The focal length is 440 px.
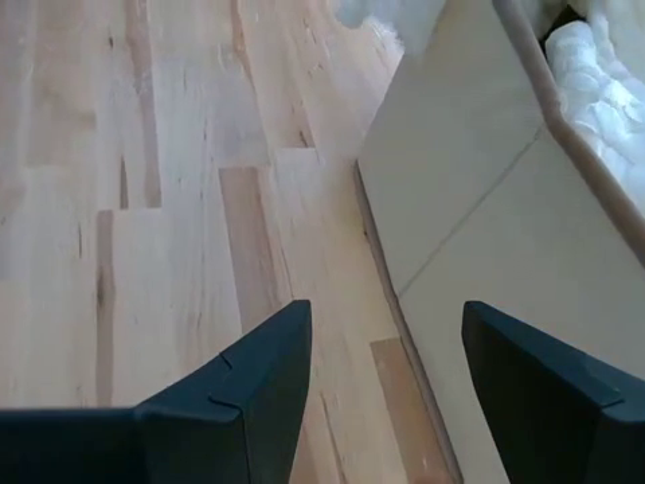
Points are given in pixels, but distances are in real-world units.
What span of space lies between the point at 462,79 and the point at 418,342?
0.177 m

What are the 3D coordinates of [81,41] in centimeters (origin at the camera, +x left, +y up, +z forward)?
(20.4, 17.1, 38.0)

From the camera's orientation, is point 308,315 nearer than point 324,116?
Yes

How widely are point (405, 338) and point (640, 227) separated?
18.8 cm

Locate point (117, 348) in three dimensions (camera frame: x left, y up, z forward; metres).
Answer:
(0.122, -0.064, 0.266)

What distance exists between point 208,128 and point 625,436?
1.187 ft

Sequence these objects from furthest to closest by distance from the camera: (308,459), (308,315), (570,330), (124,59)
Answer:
(124,59) → (308,459) → (570,330) → (308,315)

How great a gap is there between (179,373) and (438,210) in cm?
18.8

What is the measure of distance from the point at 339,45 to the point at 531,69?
1.031 feet

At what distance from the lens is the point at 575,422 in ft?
0.197

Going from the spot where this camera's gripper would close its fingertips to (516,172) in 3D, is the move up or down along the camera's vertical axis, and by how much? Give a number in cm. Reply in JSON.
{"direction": "up", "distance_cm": 5.2}

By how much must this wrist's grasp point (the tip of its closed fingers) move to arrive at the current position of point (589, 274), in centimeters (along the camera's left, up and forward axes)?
(-9.2, 0.6, 6.3)

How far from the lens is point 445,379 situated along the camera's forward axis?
0.283 metres

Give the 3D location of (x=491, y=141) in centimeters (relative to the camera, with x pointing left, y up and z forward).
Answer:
(-8.7, 5.1, 22.0)

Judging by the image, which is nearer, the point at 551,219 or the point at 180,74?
the point at 551,219

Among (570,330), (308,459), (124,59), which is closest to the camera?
(570,330)

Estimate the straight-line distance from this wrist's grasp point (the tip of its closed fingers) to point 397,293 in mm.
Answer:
227

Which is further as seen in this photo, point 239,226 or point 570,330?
point 239,226

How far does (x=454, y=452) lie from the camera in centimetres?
28.1

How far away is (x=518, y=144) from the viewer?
202 mm

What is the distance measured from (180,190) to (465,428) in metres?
0.257

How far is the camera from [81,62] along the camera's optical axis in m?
0.368

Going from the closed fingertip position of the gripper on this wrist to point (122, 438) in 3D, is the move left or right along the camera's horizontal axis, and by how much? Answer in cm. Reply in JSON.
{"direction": "left", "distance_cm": 3.3}

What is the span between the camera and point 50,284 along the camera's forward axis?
276mm

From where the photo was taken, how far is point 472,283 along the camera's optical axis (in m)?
0.246

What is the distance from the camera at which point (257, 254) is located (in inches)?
12.60

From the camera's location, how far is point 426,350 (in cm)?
30.0
